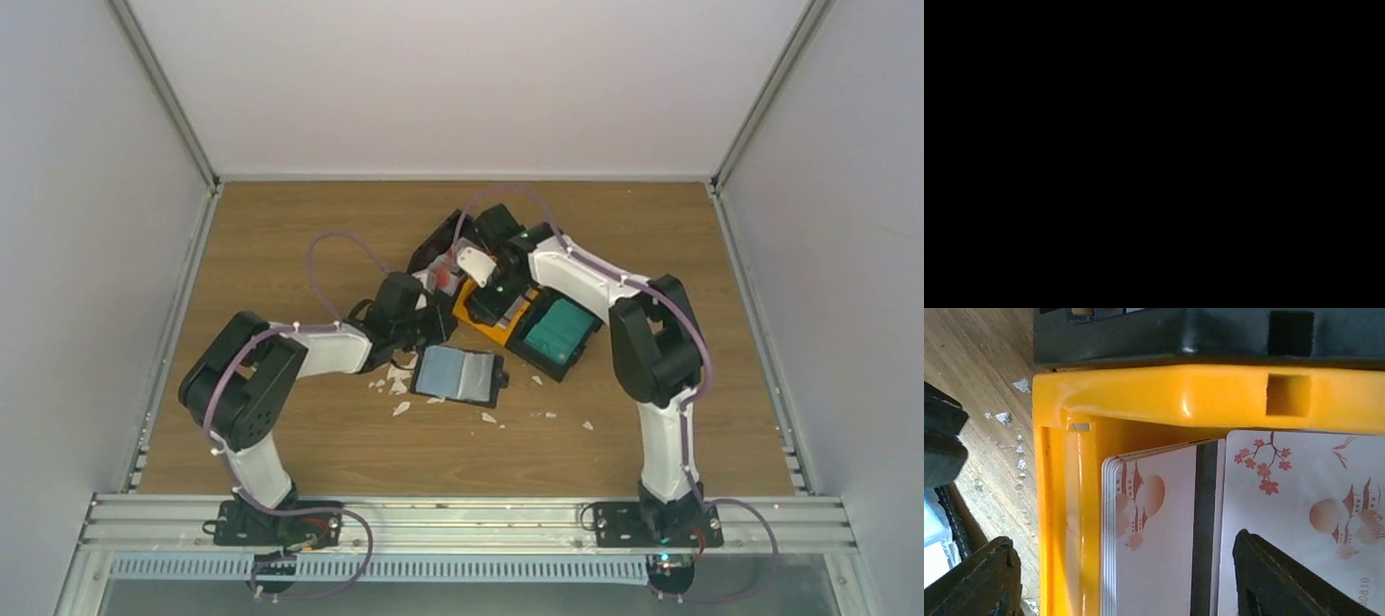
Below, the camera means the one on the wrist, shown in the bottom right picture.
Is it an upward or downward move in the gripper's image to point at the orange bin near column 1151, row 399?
Up.

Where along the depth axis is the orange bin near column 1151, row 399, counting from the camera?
Around 6.3 cm.

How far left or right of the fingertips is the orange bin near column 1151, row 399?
0.4 cm right.

